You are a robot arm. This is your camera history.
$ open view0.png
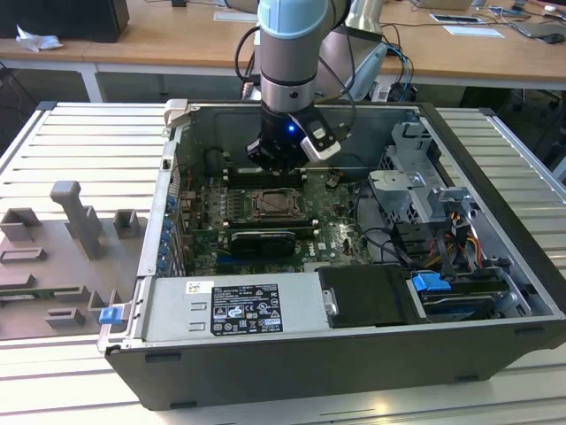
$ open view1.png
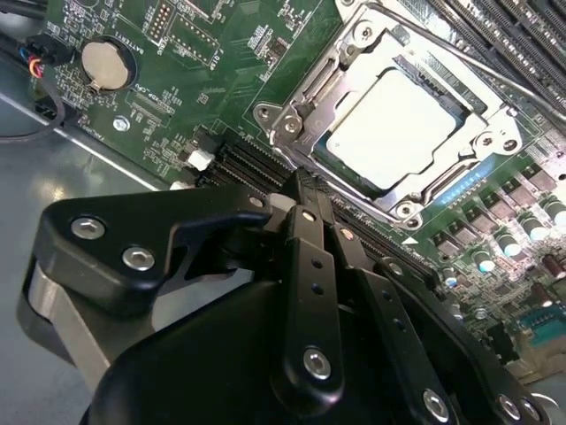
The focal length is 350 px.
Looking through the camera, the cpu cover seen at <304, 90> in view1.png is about 5.7 inches away.
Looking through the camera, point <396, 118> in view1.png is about 5.6 inches away.
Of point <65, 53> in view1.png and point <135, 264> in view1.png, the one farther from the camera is point <65, 53> in view1.png.
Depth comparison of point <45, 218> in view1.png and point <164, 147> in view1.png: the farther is point <164, 147> in view1.png.
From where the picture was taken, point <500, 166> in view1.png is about 6.2 inches away.
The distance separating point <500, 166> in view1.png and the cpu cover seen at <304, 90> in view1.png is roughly 3.8 inches.
